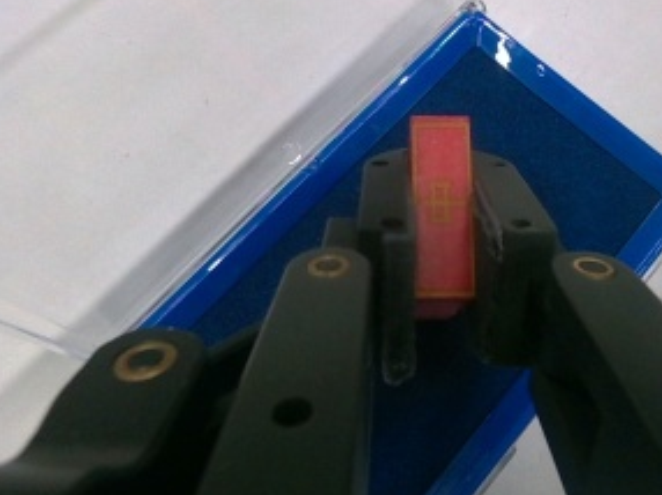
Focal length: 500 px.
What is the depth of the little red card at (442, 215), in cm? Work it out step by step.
Physical size ≈ 4.2 cm
Edges: (438, 115), (447, 316)
Apparent size = √((447 - 438)² + (316 - 115)²) = 201 px
Distance = focal length × physical size / apparent size = 500 × 4.2 / 201 = 10.4 cm
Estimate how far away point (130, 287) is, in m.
0.135
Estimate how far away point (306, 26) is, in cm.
15.7
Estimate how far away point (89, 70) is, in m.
0.150
